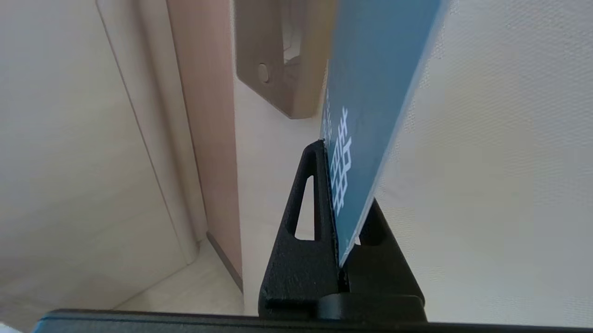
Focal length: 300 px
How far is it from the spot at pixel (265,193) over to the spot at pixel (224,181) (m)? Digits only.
0.361

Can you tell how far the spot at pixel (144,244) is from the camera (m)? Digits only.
0.823

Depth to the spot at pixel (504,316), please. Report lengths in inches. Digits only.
6.6

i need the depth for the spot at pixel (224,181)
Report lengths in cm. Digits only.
69.2

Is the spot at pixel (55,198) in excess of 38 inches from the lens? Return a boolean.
False

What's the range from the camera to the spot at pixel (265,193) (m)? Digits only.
0.354

